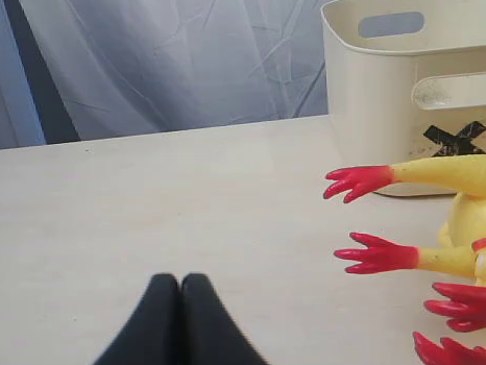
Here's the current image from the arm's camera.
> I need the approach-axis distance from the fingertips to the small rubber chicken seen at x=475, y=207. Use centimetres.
Around 21.6 cm.
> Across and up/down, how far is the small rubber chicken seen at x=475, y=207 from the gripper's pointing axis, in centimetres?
19.8 cm right and 7.1 cm down.
